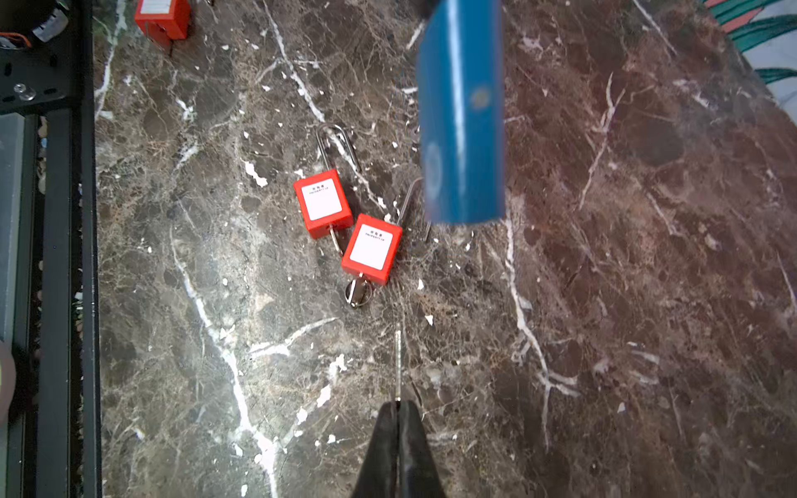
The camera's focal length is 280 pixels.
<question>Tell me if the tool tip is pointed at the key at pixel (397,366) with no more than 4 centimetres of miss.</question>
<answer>no</answer>
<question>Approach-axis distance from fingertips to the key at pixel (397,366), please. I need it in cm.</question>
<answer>about 10.1 centimetres</answer>
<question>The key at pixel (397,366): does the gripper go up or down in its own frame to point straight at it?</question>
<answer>down</answer>
